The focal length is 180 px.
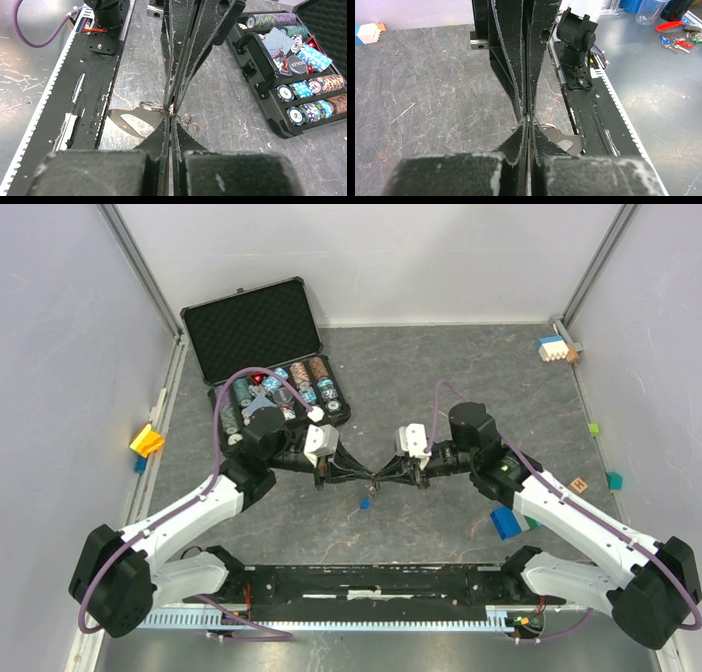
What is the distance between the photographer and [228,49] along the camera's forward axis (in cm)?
48.0

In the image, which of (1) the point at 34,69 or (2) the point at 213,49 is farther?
(2) the point at 213,49

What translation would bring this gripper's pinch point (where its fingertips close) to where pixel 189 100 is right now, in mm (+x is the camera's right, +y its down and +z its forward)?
(39, -12, 248)

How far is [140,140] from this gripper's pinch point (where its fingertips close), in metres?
0.217

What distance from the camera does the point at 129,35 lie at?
453 mm

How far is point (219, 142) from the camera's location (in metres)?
0.367

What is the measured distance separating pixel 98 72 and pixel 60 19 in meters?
0.191

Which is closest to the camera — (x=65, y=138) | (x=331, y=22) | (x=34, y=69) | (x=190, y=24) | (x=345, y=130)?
(x=190, y=24)

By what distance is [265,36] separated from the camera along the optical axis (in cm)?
44.9

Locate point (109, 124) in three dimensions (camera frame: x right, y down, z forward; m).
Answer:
(-0.126, 0.051, 0.352)

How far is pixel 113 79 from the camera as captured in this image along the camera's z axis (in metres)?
0.394

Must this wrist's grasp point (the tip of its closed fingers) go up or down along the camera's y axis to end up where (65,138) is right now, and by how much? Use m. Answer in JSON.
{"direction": "down", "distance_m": 0.058}

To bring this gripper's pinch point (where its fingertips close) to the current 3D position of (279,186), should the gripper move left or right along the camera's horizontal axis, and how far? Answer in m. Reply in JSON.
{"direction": "right", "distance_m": 0.020}

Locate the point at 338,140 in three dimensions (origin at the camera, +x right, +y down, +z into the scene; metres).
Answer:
(0.388, 0.096, 0.409)

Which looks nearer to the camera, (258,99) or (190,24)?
(190,24)

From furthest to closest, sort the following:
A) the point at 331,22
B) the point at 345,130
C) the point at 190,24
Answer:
the point at 331,22, the point at 345,130, the point at 190,24

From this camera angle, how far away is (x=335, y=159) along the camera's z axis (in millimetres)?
387

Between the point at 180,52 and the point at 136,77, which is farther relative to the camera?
the point at 136,77

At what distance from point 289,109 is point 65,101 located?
17.92 inches

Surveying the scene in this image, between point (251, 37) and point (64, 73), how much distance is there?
41.0 centimetres

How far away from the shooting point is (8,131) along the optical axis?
0.318 meters

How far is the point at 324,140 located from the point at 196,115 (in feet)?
0.994

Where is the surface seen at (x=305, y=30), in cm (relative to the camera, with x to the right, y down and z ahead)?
(34.3, -17.5, 45.2)

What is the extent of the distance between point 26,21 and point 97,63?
216mm

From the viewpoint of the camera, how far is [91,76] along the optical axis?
1.267ft

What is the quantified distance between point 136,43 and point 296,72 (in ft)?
1.270

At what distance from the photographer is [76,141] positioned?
1.078 feet
